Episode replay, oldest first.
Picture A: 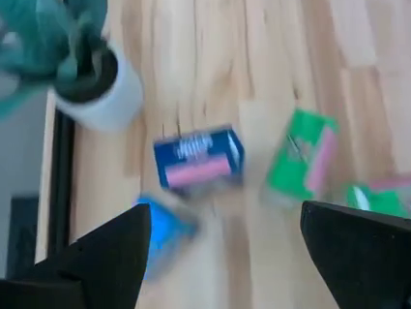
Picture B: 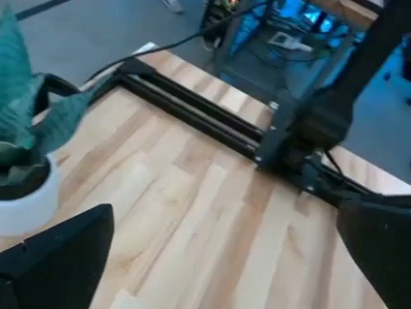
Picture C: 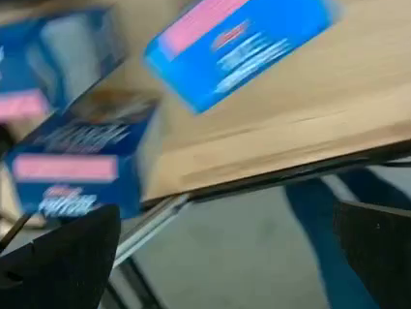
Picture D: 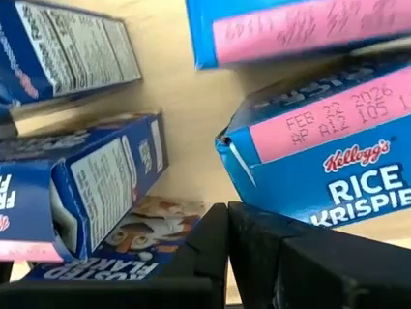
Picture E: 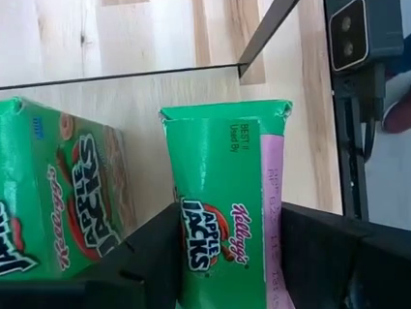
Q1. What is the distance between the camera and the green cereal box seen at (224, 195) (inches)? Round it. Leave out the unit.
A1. 3

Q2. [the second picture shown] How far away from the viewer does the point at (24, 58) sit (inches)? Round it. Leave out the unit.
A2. 12

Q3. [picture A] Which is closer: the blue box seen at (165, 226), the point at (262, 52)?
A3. blue box seen at (165, 226)

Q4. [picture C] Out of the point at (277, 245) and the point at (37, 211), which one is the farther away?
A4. point at (277, 245)

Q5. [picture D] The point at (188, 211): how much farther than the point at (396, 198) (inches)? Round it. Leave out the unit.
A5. 6

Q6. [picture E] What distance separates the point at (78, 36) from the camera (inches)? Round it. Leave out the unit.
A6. 10

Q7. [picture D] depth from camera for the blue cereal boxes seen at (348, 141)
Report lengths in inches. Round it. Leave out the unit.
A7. 4

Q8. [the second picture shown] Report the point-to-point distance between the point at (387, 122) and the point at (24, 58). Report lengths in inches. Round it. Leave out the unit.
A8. 118

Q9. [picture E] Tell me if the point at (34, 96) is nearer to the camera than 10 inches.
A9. Yes.

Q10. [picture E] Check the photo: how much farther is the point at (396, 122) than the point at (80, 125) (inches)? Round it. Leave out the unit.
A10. 36

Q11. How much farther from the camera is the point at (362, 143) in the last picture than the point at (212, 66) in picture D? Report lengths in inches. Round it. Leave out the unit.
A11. 7

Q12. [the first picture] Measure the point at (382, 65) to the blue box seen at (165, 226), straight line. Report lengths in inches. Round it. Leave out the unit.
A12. 13

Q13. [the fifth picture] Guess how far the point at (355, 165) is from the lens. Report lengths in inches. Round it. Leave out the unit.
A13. 10

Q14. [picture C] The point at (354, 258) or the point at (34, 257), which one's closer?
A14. point at (34, 257)

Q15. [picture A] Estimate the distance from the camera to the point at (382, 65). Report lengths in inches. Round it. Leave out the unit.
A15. 16

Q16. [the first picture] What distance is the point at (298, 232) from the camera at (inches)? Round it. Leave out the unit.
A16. 14

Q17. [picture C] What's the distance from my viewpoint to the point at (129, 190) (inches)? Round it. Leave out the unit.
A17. 7

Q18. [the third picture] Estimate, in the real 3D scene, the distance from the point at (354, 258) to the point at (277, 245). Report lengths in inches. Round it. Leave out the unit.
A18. 49

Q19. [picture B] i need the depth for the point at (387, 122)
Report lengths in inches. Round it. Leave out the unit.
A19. 108

